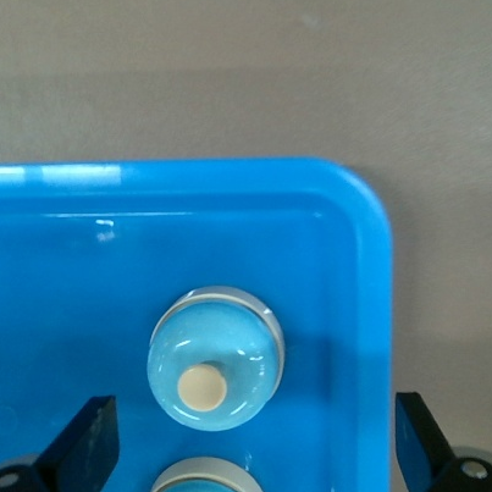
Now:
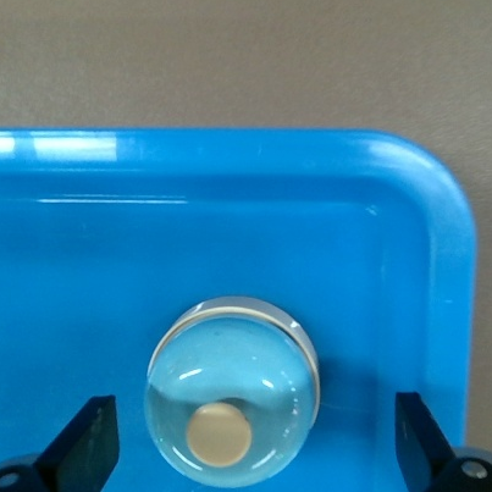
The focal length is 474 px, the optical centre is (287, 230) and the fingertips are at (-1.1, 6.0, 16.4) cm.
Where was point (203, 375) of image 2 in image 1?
[190, 345]
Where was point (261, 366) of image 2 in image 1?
[234, 338]
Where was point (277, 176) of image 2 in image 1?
[244, 193]
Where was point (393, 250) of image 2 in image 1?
[335, 247]
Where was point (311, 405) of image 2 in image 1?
[275, 367]
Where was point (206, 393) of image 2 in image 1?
[193, 358]
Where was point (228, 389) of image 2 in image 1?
[209, 354]
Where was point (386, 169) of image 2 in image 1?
[323, 187]
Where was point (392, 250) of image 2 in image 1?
[335, 247]
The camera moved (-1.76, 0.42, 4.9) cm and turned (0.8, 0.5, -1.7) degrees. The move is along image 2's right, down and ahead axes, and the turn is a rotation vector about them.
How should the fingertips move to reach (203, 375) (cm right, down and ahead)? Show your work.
Same point in image 1: (190, 345)
Lens distortion: small
With the camera's turn undone = (190, 345) rotated by (-0.8, -0.5, 1.7) degrees = (182, 349)
Parallax in y = 349 - 375 = -26 px
Pixels from centre = 349 - 230 = 119 px
Depth = (focal length × move down - pixels from centre × move ahead) / parallax = (474 × 0.42 - 119 × 4.9) / (-26) = (199.08 - 583.1) / (-26) = -384.02 / (-26) = 14.8 cm
Right of the camera = (x - centre x) × depth / focal length = (203 - 287) × 14.8 / 474 = -2.6 cm
Down from the camera = (y - centre y) × depth / focal length = (375 - 230) × 14.8 / 474 = 4.5 cm
Offset = (right, down, depth) - fingertips = (-2.6, 4.5, 14.8) - (-1.1, 6.0, 16.4) = (-1.5, -1.5, -1.6) cm
Would closing now pinch that exact spot? maybe
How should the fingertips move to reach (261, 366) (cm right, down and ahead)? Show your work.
Same point in image 1: (234, 338)
Lens distortion: small
With the camera's turn undone = (234, 338) rotated by (-0.8, -0.5, 1.7) degrees = (226, 343)
Parallax in x = 226 - 261 = -35 px
Pixels from centre = 226 - 287 = -61 px
Depth = (focal length × move right - pixels from centre × move ahead) / parallax = (474 × (-1.76) - (-61) × 4.9) / (-35) = (-834.24 - (-298.9)) / (-35) = -535.34 / (-35) = 15.3 cm
Right of the camera = (x - centre x) × depth / focal length = (261 - 287) × 15.3 / 474 = -0.8 cm
Down from the camera = (y - centre y) × depth / focal length = (366 - 230) × 15.3 / 474 = 4.4 cm
Offset = (right, down, depth) - fingertips = (-0.8, 4.4, 15.3) - (-1.1, 6.0, 16.4) = (0.3, -1.6, -1.1) cm
Would closing now pinch that exact spot? maybe
